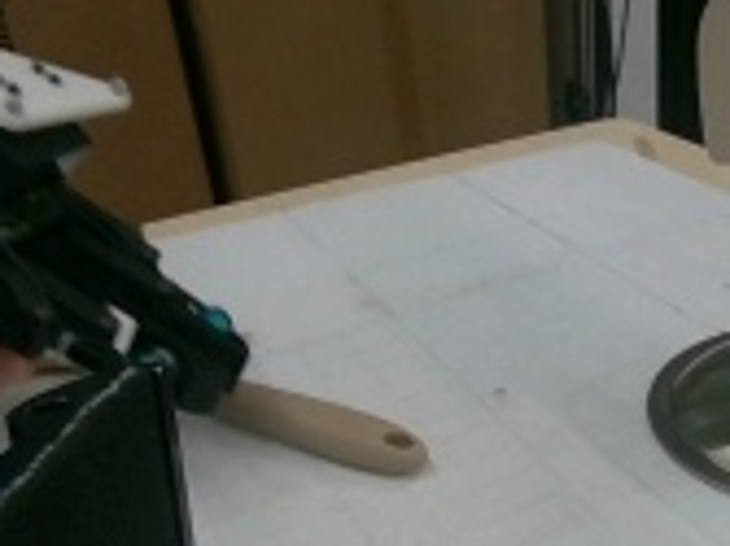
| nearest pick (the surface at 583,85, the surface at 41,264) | the surface at 41,264 |
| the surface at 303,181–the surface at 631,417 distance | 1.706m |
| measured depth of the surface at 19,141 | 0.368m |
